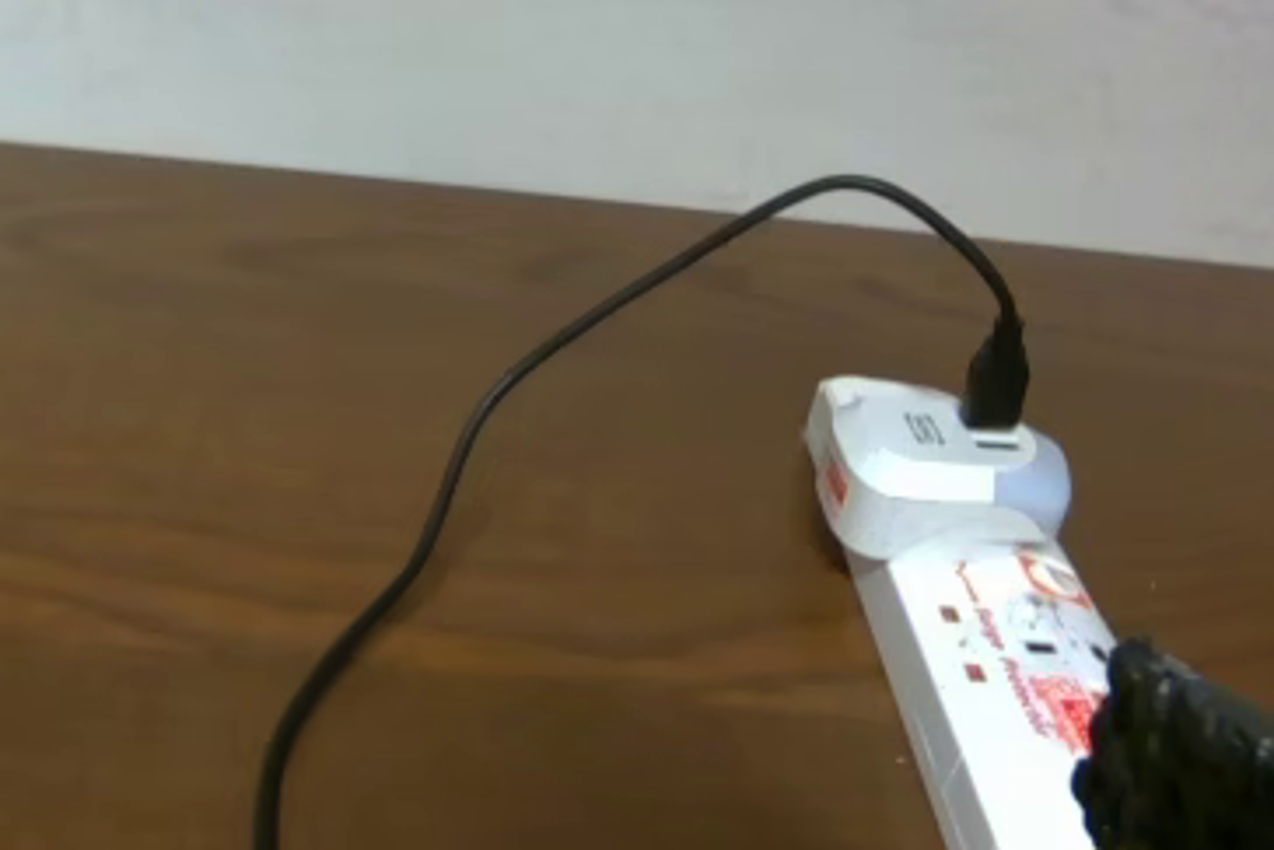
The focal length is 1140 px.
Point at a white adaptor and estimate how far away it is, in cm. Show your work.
Pixel: (922, 445)
Edge pixels: (890, 684), (1094, 611)
Size in pixels = sqrt((1094 - 890)**2 + (684 - 611)**2) = 217 px
Actual size ~ 6.3 cm
Distance from the camera = focal length * actual size / size in pixels = 1140 * 6.3 / 217 = 33.1 cm
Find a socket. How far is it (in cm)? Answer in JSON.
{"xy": [978, 697], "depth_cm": 29.5}
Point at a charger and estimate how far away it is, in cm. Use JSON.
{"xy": [995, 379], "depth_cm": 34.3}
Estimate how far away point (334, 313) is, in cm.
48.7
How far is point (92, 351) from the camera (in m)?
0.445
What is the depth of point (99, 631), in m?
0.320
